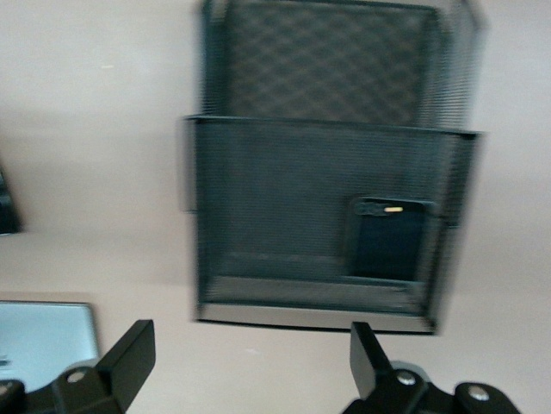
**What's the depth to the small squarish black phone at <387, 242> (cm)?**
About 31.5 centimeters

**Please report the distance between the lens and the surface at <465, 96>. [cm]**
About 29.5 centimeters

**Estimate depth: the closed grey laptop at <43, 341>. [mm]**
About 522 millimeters

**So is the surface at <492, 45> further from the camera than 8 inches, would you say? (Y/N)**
Y

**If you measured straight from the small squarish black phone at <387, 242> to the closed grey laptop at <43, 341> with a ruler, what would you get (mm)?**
About 548 millimeters

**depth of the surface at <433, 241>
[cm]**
About 33.2 centimeters

